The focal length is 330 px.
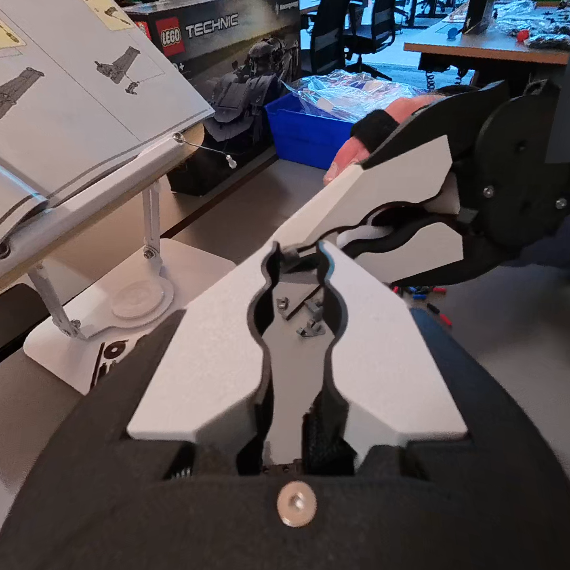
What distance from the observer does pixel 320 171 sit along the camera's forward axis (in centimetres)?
62.9

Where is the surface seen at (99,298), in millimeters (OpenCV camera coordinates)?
(-235, 17, 429)

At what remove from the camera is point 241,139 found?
2.052 feet

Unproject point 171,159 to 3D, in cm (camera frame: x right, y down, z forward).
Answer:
(-11.7, -13.1, 34.1)

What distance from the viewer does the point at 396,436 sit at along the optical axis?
6.2 cm

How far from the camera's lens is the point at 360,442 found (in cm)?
7.0

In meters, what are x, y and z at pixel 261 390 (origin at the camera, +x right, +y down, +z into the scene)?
(-0.005, 0.023, 0.072)

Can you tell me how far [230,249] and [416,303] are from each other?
27.0 centimetres

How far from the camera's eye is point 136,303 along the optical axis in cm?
40.9

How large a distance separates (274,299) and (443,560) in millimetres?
366

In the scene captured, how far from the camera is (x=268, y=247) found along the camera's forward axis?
0.410ft

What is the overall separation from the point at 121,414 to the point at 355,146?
168mm

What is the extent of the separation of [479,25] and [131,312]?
1.945m

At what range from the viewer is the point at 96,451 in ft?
0.204

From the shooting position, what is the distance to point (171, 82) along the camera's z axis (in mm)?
375

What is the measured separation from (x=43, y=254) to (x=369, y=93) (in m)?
0.588

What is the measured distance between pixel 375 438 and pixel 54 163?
304 mm

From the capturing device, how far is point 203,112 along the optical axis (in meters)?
0.391
